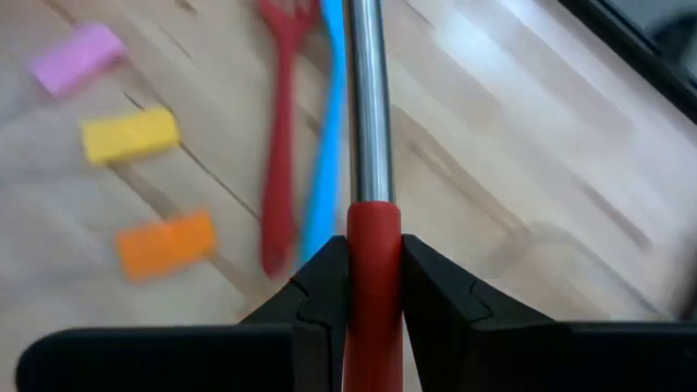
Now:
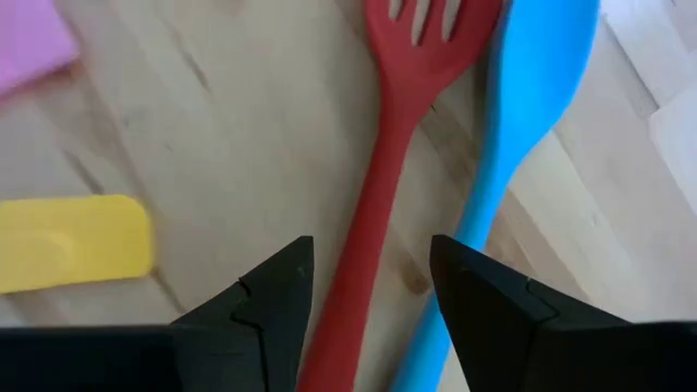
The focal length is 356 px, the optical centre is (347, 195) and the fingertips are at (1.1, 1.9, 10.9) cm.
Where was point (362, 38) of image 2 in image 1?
[261, 19]
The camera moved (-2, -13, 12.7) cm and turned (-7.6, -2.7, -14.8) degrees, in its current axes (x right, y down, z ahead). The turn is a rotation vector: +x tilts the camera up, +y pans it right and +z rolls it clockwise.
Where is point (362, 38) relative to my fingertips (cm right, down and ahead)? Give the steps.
Match in image 1: (261, 19)
Lens distortion: small
With the camera's turn undone = (261, 19) rotated by (7.6, 2.7, 14.8) degrees = (330, -58)
Disparity in y = -58 - 38 = -96 px
Pixels from centre = -58 - 195 = -253 px
Depth = (focal length × move down - pixels from centre × move ahead) / disparity = (356 × (-13) - (-253) × 12.7) / (-96) = (-4628 - (-3213.1)) / (-96) = -1414.9 / (-96) = 14.7 cm
Right of the camera = (x - centre x) × depth / focal length = (362 - 347) × 14.7 / 356 = 0.6 cm
Down from the camera = (y - centre y) × depth / focal length = (38 - 195) × 14.7 / 356 = -6.5 cm
Offset = (right, down, depth) - fingertips = (0.6, -6.5, 14.7) - (1.1, 1.9, 10.9) = (-0.5, -8.4, 3.8) cm
Between the fingers? no
